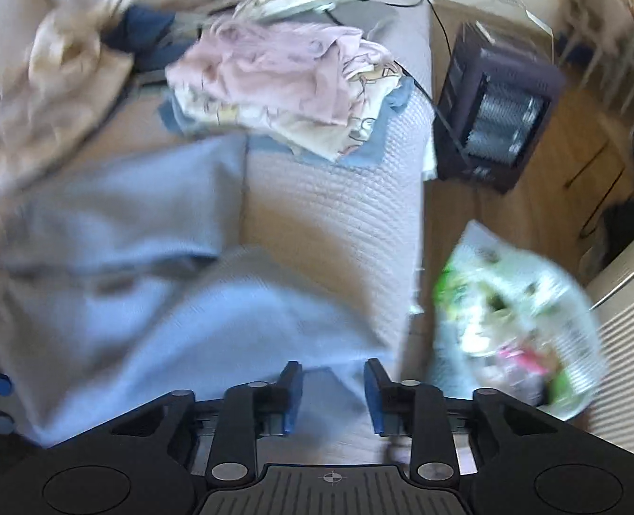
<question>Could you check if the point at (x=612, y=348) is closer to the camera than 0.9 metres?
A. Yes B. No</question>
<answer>A. Yes</answer>
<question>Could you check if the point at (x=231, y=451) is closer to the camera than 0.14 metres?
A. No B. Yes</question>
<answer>B. Yes</answer>
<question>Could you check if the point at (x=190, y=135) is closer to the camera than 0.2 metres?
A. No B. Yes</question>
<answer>A. No</answer>
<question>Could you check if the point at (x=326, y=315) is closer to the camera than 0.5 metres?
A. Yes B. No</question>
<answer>A. Yes</answer>
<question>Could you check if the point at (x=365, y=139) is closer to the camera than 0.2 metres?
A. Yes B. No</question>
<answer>B. No</answer>
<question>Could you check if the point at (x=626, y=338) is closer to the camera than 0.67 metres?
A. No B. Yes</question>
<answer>B. Yes</answer>
